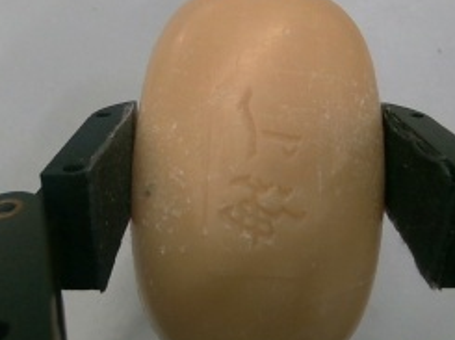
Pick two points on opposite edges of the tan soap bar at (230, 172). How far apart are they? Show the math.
Actual span ≈ 5.8 cm
Endpoints: (134, 172), (381, 172)
Span in pixels = 381 − 134 = 247 px
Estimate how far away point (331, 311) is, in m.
0.087
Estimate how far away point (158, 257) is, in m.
0.087
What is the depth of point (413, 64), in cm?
16.9
